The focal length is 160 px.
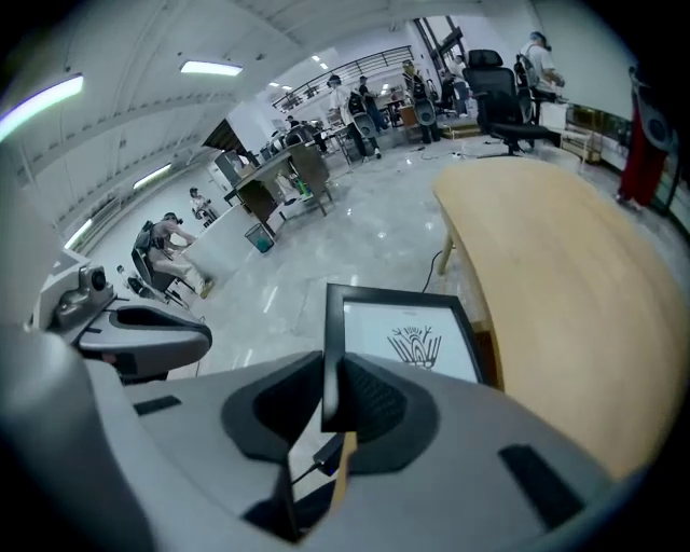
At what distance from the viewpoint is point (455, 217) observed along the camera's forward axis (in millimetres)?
246

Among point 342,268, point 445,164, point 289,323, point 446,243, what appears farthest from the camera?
point 445,164

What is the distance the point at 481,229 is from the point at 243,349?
1.20m

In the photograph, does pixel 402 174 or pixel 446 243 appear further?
pixel 402 174

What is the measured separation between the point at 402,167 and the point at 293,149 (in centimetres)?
131.8

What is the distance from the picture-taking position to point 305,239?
145.4 cm

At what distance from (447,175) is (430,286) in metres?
0.46

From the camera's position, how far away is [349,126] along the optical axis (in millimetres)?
2121

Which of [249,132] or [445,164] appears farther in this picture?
[249,132]

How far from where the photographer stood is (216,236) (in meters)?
1.55

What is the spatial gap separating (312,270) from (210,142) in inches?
204.44

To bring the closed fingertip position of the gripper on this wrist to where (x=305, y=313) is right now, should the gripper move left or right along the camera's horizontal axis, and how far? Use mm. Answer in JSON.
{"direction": "left", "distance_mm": 160}

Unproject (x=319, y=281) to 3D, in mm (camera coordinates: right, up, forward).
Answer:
(-100, -56, 996)

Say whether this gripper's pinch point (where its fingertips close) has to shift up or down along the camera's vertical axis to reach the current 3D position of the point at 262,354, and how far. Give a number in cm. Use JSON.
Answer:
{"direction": "down", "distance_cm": 40.0}

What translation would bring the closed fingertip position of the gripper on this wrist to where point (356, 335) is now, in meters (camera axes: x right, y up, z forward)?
(0.022, 0.006, 0.010)

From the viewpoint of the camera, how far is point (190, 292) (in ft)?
7.20

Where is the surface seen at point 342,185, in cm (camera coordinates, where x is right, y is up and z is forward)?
(9.1, 120.4, 208.4)

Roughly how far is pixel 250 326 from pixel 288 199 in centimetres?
155.1

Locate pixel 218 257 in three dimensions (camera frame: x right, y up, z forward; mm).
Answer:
(-1322, 178, 1594)

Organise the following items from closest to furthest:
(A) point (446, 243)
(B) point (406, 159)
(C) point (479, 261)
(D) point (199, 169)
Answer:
(C) point (479, 261) → (A) point (446, 243) → (B) point (406, 159) → (D) point (199, 169)

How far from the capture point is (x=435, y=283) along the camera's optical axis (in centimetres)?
65.0

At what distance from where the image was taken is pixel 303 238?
1.49 m

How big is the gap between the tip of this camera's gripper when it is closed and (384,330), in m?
0.05

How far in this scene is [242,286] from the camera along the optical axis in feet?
4.70

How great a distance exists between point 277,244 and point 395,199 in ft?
4.10

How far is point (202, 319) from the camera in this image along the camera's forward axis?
1392mm
